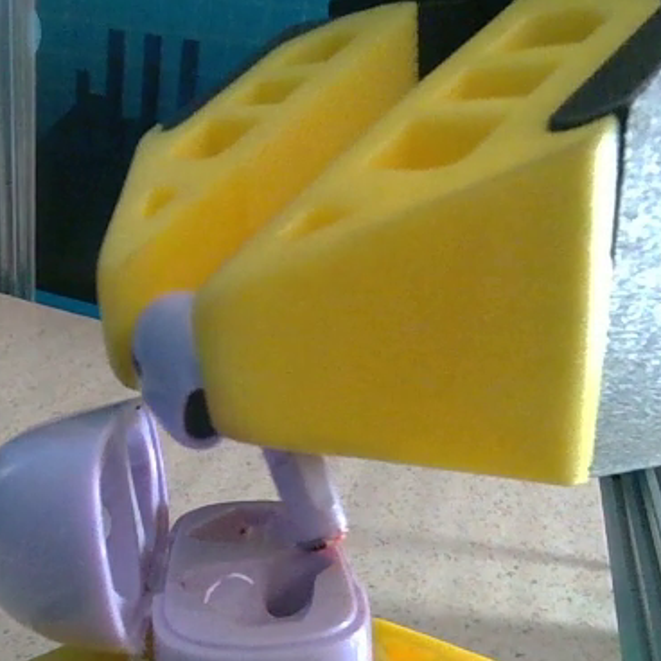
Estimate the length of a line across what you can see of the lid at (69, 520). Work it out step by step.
Actual size: about 2.1 cm
Edge pixels: (69, 417), (69, 643)
Size in pixels = 643 - 417 = 226 px
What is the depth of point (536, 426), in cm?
6.4
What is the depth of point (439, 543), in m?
0.49
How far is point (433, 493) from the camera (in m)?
0.55
